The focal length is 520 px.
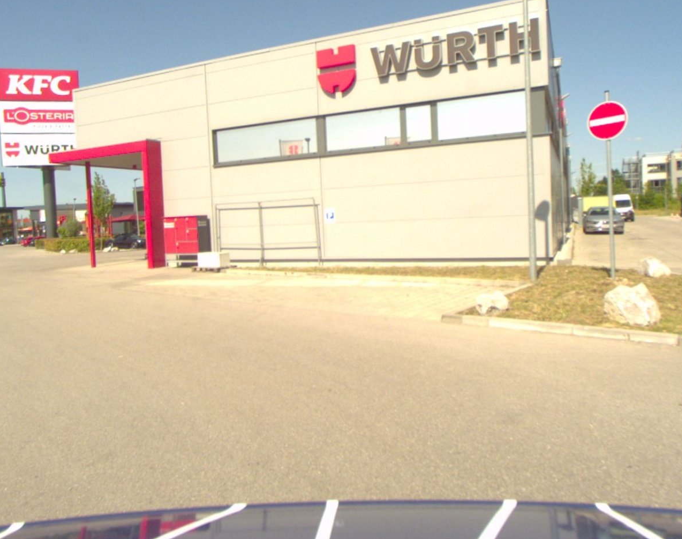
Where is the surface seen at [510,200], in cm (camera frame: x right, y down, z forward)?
(427, -176, 1327)

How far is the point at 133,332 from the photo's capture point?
820 cm

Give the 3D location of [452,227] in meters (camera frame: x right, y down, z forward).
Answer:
(2.94, -1.13, 13.94)

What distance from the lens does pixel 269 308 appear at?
381 inches

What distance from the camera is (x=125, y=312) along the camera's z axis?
1009 centimetres

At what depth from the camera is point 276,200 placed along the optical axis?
52.6ft

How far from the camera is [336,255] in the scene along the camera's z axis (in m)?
15.4

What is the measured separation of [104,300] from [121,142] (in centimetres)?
865

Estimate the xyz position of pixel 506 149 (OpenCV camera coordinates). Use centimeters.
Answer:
(416, -303, 1317)

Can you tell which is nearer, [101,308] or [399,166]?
[101,308]

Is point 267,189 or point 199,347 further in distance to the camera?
point 267,189

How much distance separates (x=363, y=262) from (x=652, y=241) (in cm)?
1243

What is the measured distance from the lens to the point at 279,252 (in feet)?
53.1

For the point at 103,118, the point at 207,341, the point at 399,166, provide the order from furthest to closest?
1. the point at 103,118
2. the point at 399,166
3. the point at 207,341

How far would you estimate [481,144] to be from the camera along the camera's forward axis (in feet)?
43.9

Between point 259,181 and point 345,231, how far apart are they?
324 centimetres

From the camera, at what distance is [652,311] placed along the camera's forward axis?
698 centimetres

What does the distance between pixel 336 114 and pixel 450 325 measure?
31.5 ft

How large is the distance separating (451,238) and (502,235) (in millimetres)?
1304

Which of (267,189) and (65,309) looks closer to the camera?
(65,309)

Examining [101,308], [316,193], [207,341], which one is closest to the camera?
[207,341]

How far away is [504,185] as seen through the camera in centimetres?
1332

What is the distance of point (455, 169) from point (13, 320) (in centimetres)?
1059
